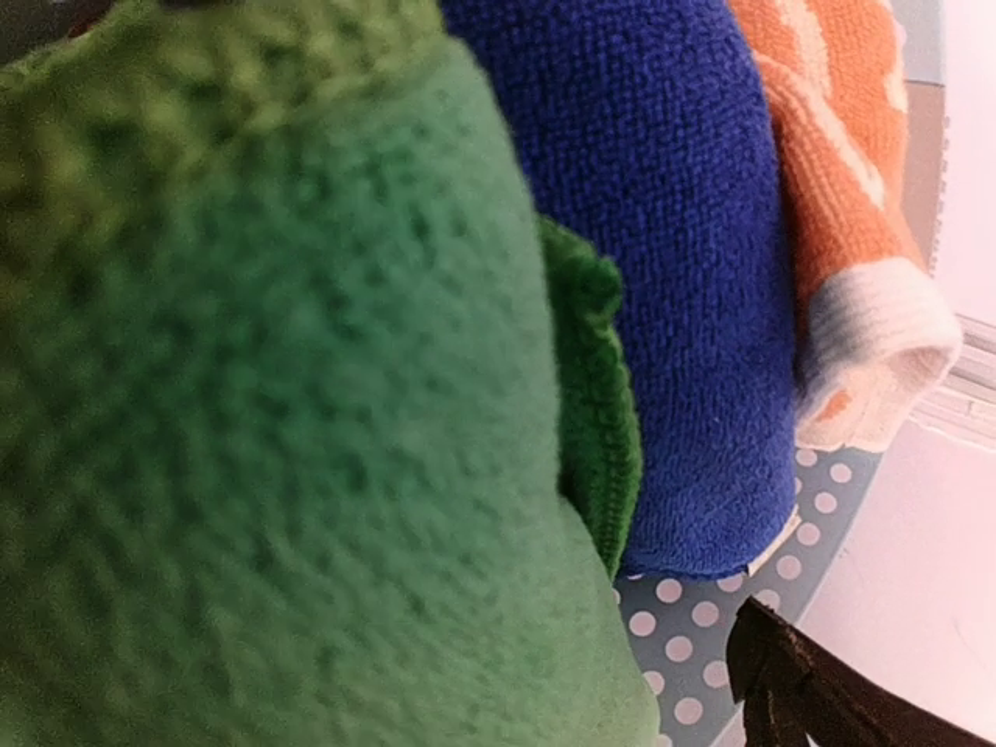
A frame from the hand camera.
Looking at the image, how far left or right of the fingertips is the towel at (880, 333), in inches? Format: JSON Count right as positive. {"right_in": 1.9}
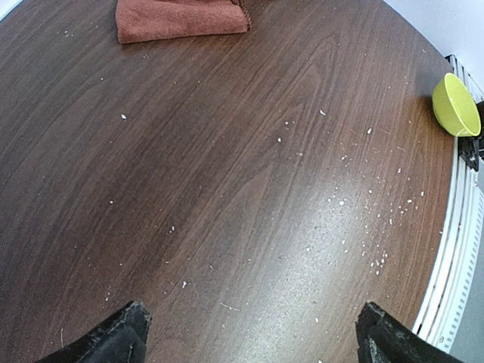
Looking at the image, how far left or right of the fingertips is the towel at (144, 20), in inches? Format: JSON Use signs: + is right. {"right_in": -4.5}
